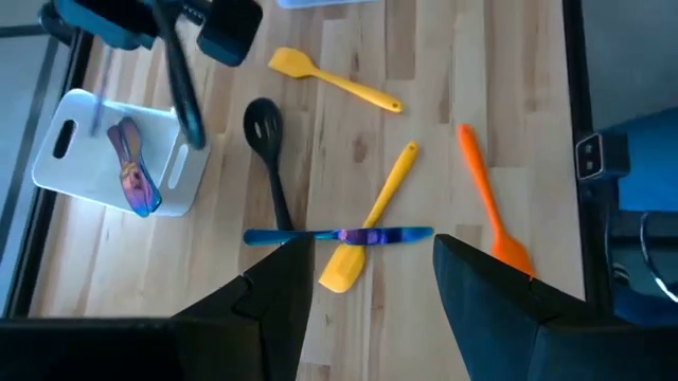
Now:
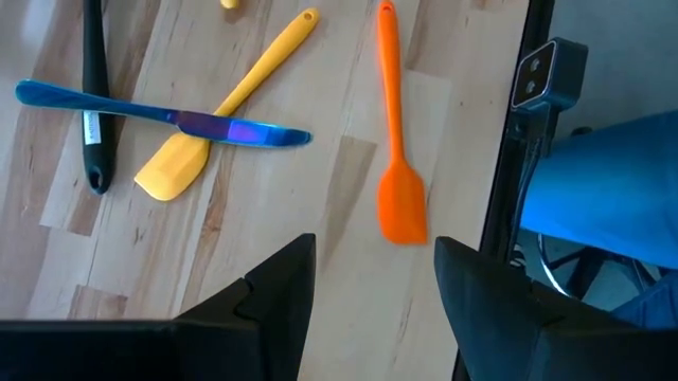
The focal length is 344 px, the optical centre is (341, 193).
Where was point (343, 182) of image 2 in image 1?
hidden
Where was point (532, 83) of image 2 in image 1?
[590, 162]
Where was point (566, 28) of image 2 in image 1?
[607, 49]
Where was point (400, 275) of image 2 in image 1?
hidden
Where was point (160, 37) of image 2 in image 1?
[316, 182]
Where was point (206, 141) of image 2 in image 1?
[362, 246]
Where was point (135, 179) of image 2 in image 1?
[319, 281]
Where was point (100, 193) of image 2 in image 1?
hidden
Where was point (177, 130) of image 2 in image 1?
[342, 243]
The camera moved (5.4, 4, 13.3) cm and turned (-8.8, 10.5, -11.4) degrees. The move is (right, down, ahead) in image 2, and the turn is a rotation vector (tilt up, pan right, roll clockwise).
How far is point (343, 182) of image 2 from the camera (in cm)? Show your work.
Match in image 1: hidden, so can't triangulate
Depth by eye ~ 28.9 cm
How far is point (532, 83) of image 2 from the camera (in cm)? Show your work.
Match in image 1: (590, 162)
Lens distortion: small
Without the rotation = (590, 162) rotated by (8.8, -10.5, 11.4) degrees = (513, 154)
Shift in y = 154 - 83 = 71 px
Pixels from centre = 154 - 193 = -39 px
Depth = (focal length * move down - pixels from centre * move ahead) / shift = (344 * 4 - (-39) * 13.3) / 71 = (1376 - (-518.7)) / 71 = 1894.7 / 71 = 26.7 cm
